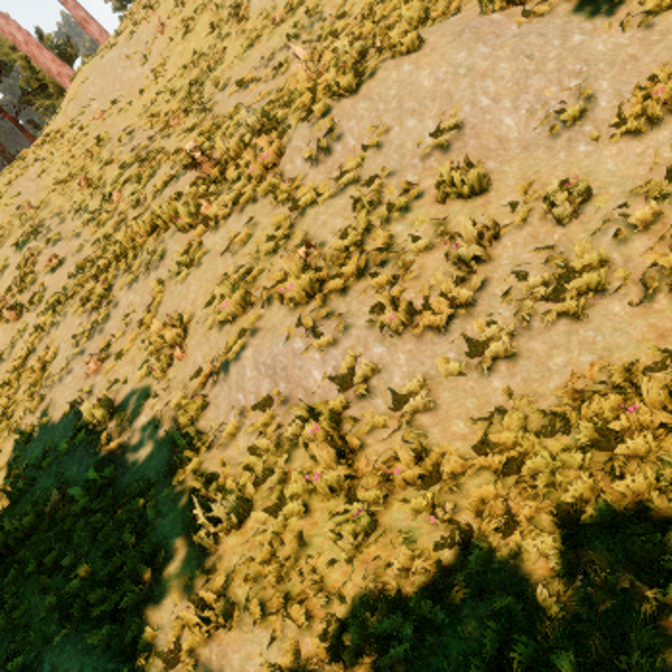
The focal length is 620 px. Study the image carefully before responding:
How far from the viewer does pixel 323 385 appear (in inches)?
296

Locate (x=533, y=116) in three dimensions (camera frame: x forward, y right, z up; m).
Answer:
(8.51, 2.37, 2.62)

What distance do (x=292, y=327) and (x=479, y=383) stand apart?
2.60m

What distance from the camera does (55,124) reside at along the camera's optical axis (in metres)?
21.5

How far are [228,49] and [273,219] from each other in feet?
35.4

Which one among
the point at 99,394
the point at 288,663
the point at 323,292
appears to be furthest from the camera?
the point at 99,394

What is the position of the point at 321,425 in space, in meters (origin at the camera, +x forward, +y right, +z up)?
(6.81, -0.19, -1.02)

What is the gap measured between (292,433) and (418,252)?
2753 millimetres

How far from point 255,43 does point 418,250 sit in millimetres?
12257

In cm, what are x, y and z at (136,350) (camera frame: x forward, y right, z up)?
(1075, -360, -29)

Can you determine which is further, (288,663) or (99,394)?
(99,394)

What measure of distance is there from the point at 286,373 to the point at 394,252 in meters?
2.05

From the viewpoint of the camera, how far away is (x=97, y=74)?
21663mm

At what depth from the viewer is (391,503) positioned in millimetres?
5992

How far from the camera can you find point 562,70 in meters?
8.68

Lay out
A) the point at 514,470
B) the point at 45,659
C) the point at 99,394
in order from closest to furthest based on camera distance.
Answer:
the point at 514,470 < the point at 45,659 < the point at 99,394

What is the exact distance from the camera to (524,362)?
6.61m

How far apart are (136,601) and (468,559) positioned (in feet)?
11.7

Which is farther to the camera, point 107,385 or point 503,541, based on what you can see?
point 107,385

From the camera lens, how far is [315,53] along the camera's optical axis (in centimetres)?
1567

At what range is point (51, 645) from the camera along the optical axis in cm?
648

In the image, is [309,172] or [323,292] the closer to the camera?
[323,292]

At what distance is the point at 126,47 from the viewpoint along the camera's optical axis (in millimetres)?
21810
